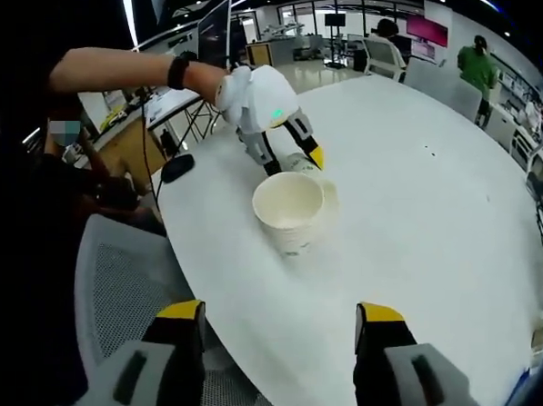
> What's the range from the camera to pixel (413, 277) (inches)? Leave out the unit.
8.2
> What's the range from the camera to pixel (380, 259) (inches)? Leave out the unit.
9.4
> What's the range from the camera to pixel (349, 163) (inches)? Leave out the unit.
14.4
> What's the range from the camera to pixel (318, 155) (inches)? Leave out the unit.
11.5
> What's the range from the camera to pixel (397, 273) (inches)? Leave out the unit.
8.6
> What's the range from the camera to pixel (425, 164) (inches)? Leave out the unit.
13.1
